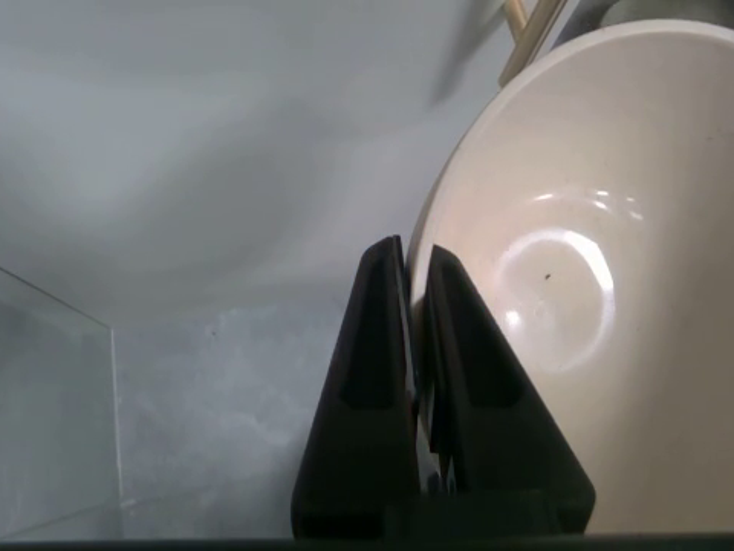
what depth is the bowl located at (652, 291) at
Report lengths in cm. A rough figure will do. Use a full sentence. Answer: The bowl located at (652, 291) has a depth from the camera of 17 cm.
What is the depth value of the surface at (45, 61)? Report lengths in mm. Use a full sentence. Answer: The estimated depth of the surface at (45, 61) from the camera is 232 mm.
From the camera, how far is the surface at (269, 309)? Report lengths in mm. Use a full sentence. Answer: The z-distance from the camera to the surface at (269, 309) is 757 mm.
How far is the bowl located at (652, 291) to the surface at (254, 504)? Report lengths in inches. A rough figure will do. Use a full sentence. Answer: The bowl located at (652, 291) and the surface at (254, 504) are 26 in apart.
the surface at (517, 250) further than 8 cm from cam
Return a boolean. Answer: true
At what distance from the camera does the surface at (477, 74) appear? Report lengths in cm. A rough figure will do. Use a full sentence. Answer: The z-distance from the camera to the surface at (477, 74) is 30 cm.
